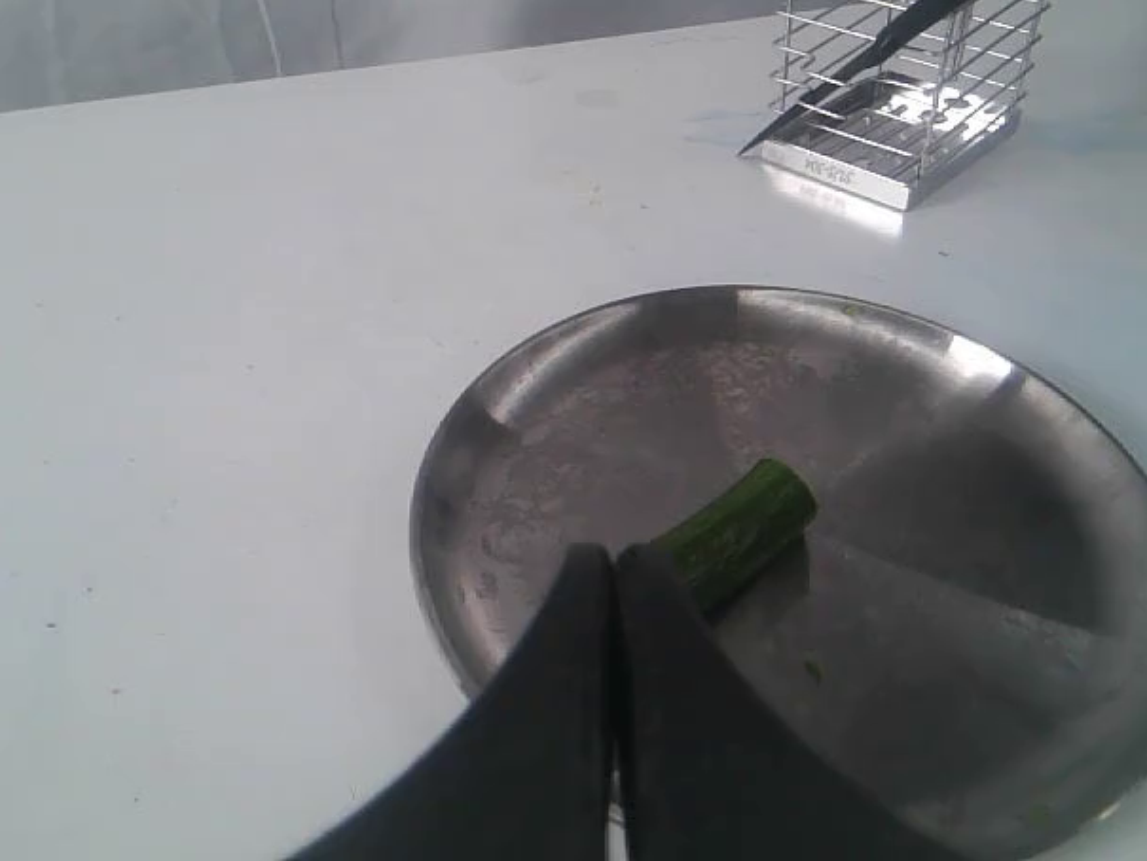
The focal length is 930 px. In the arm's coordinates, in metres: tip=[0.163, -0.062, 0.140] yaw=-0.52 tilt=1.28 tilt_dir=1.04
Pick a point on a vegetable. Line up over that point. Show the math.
Vegetable: pixel (740, 531)
Going straight down, the gripper lands: below the picture
Offset right in the picture ≈ 0.049 m
Offset up in the picture ≈ 0.132 m
Picture right, in the arm's axes = (cos(yaw), sin(yaw)) = (cos(-0.52), sin(-0.52)) = (0.868, -0.497)
Picture up, in the arm's axes = (-sin(yaw), cos(yaw)) = (0.497, 0.868)
Move = offset right × picture right + offset up × picture up = 0.049 × (0.868, -0.497) + 0.132 × (0.497, 0.868) = (0.108, 0.090) m
Target = tip + move = (0.163, -0.062) + (0.108, 0.090) = (0.271, 0.028) m
Distance to move = √(0.108² + 0.090²) = 0.141 m
Lined up already (within 0.02 m)? 0.141 ≥ 0.02, so no
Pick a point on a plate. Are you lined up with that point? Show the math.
Plate: pixel (945, 501)
Going straight down, the gripper lands: below the picture
Offset right in the picture ≈ 0.127 m
Offset up in the picture ≈ 0.162 m
Picture right, in the arm's axes = (cos(yaw), sin(yaw)) = (cos(-0.52), sin(-0.52)) = (0.868, -0.497)
Picture up, in the arm's axes = (-sin(yaw), cos(yaw)) = (0.497, 0.868)
Move = offset right × picture right + offset up × picture up = 0.127 × (0.868, -0.497) + 0.162 × (0.497, 0.868) = (0.191, 0.077) m
Target = tip + move = (0.163, -0.062) + (0.191, 0.077) = (0.354, 0.015) m
Distance to move = √(0.191² + 0.077²) = 0.206 m
Lined up (within 0.02 m)? 0.206 ≥ 0.02, so no
